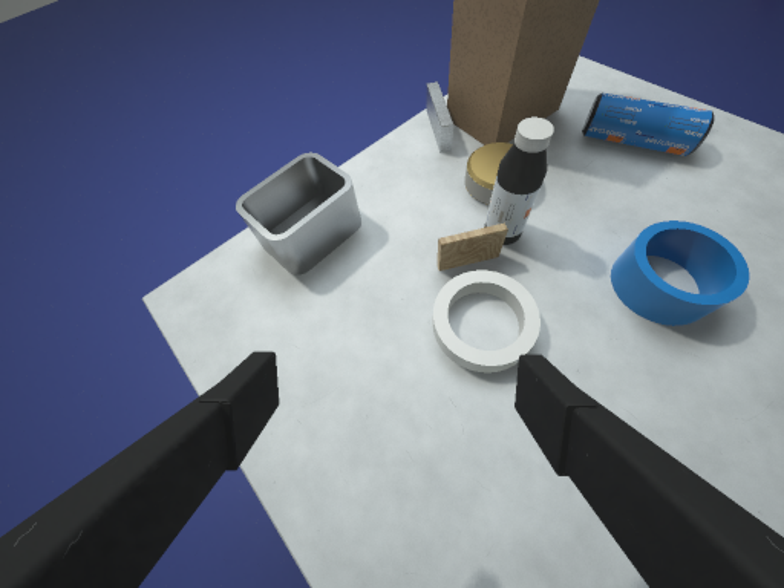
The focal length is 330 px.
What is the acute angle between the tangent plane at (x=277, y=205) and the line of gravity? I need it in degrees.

0

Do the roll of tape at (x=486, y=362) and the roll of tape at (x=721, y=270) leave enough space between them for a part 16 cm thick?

no

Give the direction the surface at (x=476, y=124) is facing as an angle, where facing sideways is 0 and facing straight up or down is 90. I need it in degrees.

0

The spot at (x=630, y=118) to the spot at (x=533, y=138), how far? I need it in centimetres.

25

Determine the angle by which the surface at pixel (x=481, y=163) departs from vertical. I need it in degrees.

90

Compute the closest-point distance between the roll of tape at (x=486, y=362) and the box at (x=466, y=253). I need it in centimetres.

2

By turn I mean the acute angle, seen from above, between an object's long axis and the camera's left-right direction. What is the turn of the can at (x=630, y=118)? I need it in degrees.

25

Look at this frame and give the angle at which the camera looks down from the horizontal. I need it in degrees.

61

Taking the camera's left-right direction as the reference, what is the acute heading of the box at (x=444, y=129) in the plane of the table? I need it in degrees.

82

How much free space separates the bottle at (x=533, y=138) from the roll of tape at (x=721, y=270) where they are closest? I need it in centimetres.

10

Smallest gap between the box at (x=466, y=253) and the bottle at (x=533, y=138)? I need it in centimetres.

1

